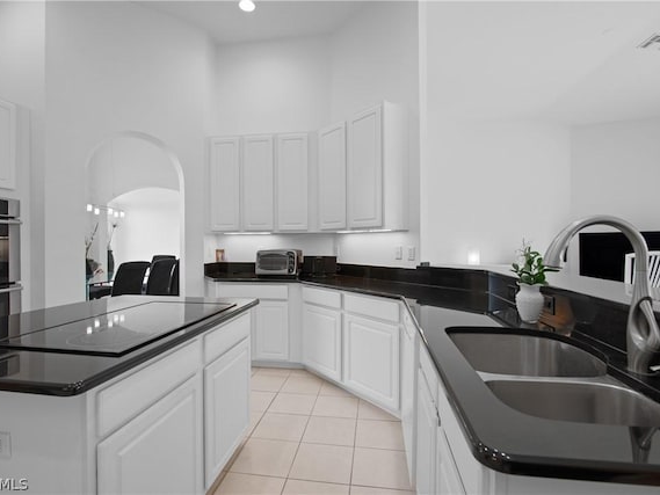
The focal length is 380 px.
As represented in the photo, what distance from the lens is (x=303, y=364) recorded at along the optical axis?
12.4 ft

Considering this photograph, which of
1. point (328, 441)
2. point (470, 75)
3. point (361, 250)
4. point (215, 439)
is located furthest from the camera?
point (470, 75)

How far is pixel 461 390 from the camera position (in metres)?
0.86

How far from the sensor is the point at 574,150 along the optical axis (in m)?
6.17

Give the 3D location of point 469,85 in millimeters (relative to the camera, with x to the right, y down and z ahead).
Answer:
(1724, -2018, 4827)

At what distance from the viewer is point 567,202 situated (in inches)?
243

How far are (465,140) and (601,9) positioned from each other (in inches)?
117

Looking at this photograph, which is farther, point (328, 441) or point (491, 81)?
point (491, 81)

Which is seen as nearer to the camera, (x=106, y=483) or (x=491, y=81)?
(x=106, y=483)

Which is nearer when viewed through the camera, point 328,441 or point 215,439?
point 215,439

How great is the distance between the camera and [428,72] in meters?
4.53

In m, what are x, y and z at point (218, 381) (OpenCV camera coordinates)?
(-0.53, 0.64, 1.79)

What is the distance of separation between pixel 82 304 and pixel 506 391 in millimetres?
2054

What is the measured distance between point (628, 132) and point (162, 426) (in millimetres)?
7325

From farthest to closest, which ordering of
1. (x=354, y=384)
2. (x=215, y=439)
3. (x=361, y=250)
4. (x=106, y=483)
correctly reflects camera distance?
(x=361, y=250), (x=354, y=384), (x=215, y=439), (x=106, y=483)

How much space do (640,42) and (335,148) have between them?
2.97 meters

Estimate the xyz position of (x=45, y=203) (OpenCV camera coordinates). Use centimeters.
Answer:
(-237, -37, 311)

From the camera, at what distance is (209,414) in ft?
5.51

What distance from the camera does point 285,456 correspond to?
7.32ft

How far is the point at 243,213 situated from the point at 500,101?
3.86m

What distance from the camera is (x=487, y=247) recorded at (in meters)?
6.06

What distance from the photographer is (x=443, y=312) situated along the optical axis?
1.82 metres

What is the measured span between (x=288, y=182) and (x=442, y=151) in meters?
3.14
